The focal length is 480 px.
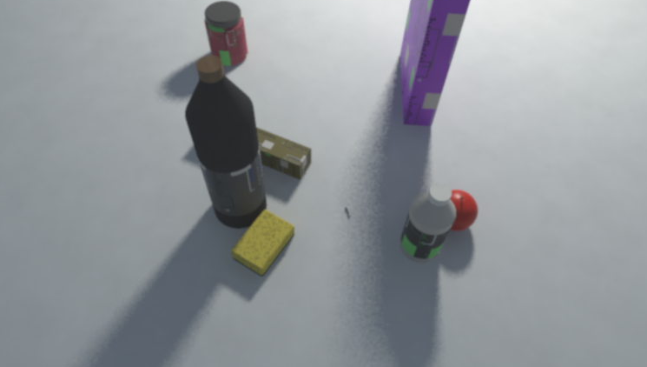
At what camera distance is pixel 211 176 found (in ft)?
2.228

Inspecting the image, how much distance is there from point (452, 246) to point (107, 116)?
2.220 ft

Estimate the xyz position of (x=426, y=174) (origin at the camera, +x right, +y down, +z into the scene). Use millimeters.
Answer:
(186, -16, 864)

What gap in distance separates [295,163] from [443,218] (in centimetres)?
27.3

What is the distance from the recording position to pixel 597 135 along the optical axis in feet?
3.041

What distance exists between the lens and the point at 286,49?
104.6 cm

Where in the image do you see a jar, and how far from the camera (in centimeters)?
(226, 32), 93.6 centimeters

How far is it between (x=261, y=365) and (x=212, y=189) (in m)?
0.260

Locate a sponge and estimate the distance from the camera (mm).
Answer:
(263,243), 746 mm

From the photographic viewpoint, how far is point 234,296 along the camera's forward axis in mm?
726

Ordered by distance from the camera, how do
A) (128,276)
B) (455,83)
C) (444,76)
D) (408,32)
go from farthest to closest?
(455,83)
(408,32)
(444,76)
(128,276)

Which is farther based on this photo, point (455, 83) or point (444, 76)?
point (455, 83)

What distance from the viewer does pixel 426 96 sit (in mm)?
864

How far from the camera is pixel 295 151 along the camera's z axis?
0.833 meters

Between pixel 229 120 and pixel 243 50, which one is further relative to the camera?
pixel 243 50

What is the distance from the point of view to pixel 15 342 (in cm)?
68.3

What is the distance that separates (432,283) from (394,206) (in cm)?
14.7

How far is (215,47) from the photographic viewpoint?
97.1cm

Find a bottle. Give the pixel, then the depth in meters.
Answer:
(427, 223), 0.675 meters

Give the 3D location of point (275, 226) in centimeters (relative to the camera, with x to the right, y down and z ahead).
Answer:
(-7.5, 6.8, 76.3)
